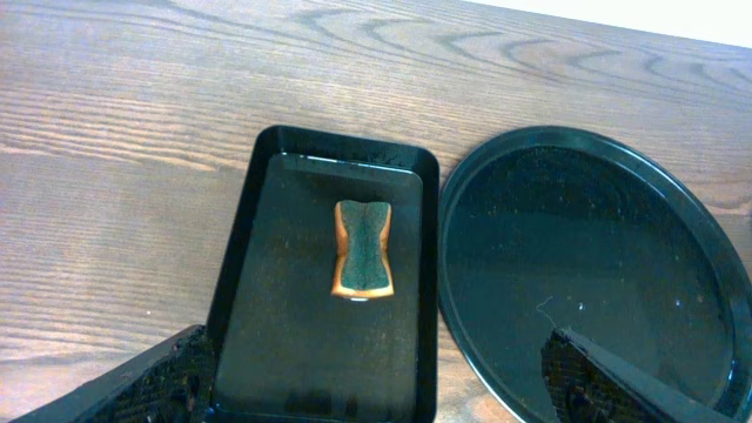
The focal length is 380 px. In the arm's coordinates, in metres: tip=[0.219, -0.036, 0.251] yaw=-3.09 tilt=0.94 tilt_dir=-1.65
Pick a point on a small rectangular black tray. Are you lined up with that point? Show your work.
Small rectangular black tray: at (327, 357)
Spot straight below the gripper: (325, 387)
Offset right in the picture ~ 0.000 m
Offset up in the picture ~ 0.024 m
Picture right, in the arm's axes = (cos(yaw), sin(yaw)) = (cos(-3.09), sin(-3.09)) = (-0.999, -0.052)
Picture up, in the arm's axes = (-sin(yaw), cos(yaw)) = (0.052, -0.999)
Move = offset right * picture right + offset up * picture up = 0.000 * (-0.999, -0.052) + 0.024 * (0.052, -0.999) = (0.001, -0.024) m
Goal = tip + move = (0.219, -0.036) + (0.001, -0.024) = (0.220, -0.060) m
Distance to move = sqrt(0.001**2 + (-0.024)**2) = 0.024 m
Lined up (within 0.02 m)? 0.024 >= 0.02, so no
